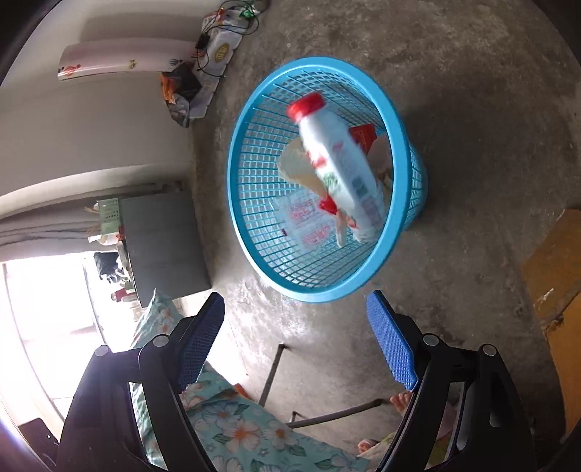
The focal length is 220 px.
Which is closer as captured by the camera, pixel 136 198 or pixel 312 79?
pixel 312 79

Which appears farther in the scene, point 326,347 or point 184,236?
point 184,236

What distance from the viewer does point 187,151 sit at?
0.964m

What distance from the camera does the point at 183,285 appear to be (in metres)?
0.991

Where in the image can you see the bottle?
(341, 167)

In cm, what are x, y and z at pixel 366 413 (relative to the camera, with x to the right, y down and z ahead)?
(18.4, 46.3, 43.1)

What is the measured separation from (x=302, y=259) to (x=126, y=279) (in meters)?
1.073

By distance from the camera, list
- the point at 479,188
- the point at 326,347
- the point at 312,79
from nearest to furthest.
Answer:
the point at 312,79
the point at 479,188
the point at 326,347

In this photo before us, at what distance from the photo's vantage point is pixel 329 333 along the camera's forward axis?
48.5 cm

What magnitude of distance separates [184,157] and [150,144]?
19.6cm

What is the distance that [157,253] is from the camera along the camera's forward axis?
922 mm

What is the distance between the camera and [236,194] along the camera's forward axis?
29.1 centimetres

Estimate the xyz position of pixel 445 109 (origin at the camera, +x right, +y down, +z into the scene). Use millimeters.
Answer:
(223, -194, 235)

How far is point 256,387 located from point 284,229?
36.56 inches

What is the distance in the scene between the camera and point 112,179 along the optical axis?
78.6 cm

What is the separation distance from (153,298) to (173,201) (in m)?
0.610

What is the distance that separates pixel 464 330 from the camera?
0.265 m

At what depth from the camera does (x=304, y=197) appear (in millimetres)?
306
